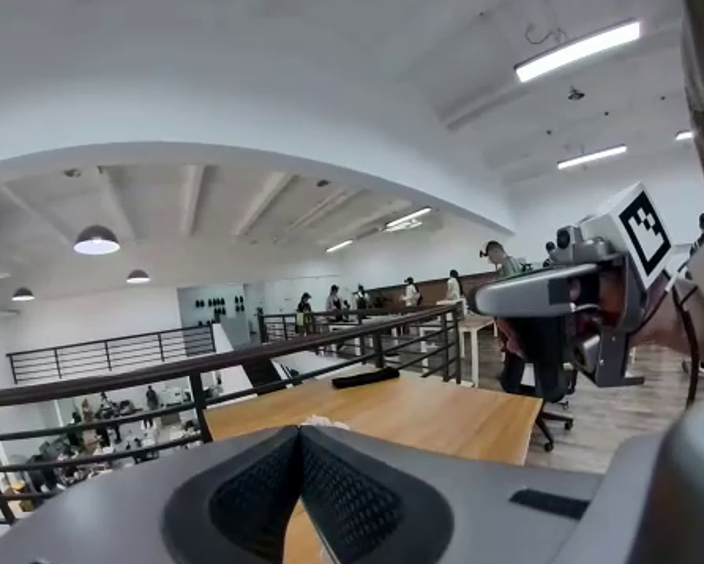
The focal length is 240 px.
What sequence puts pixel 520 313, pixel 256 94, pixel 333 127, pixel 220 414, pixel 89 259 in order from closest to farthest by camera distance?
pixel 520 313, pixel 220 414, pixel 256 94, pixel 333 127, pixel 89 259

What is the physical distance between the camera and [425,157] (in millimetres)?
2589

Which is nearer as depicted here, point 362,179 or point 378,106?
point 362,179

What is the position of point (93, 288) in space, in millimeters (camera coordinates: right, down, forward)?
(-6128, -37, 3707)

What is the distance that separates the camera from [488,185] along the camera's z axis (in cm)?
398.6

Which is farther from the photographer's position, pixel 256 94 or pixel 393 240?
pixel 393 240

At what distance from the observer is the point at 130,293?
4.526 m

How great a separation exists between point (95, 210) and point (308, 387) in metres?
5.154

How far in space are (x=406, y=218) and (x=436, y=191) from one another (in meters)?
3.126

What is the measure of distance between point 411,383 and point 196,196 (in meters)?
4.866

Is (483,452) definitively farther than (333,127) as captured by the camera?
No

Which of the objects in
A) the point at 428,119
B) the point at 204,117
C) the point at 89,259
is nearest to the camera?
the point at 204,117

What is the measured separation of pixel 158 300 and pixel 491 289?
7173 millimetres

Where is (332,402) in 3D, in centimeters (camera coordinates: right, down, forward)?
(-7.4, 53.2, 97.5)

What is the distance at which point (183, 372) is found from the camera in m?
0.908

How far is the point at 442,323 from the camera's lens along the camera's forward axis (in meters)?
2.661

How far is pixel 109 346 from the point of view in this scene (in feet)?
12.929

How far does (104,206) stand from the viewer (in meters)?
2.884

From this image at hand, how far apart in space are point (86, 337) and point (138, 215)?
11.286ft

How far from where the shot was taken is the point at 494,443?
571 millimetres

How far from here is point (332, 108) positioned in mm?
1775

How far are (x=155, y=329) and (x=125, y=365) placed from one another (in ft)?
4.198

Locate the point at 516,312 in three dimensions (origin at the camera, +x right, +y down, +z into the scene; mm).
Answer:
(128, 20, 171)
